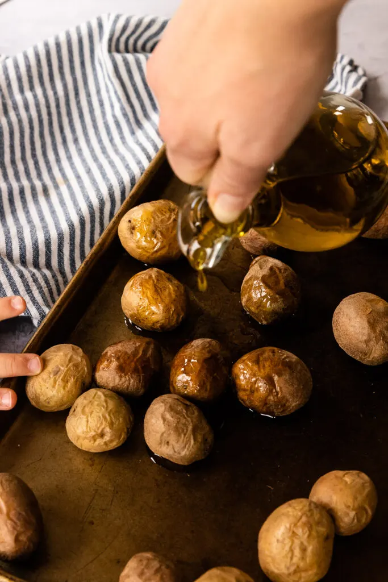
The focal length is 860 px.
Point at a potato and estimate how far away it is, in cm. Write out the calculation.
Location: (271, 381)
Edge pixels: (232, 370), (311, 392)
Size in the image = sqrt((311 - 232)^2 + (392 - 370)^2) = 82 px
True size ≈ 5.0 cm
Depth = focal length * true size / size in the image = 860 * 5.0 / 82 = 52.4 cm
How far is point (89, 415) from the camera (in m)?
0.513
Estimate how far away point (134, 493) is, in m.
0.506
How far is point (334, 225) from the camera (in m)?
0.494
